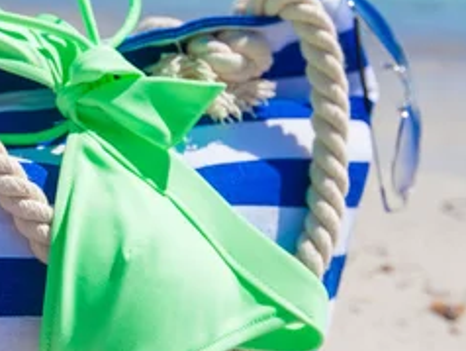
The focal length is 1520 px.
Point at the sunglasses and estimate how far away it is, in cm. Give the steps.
Pixel: (402, 114)
Edges: (369, 0), (406, 204)
Size in the image = sqrt((406 - 369)^2 + (204 - 0)^2) = 207 px
Physical size ≈ 14.1 cm
Distance from the camera = focal length * physical size / size in the image = 1520 * 14.1 / 207 = 103.5 cm
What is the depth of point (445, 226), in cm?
135.2
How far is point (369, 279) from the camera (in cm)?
123.8
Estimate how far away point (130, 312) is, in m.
0.820
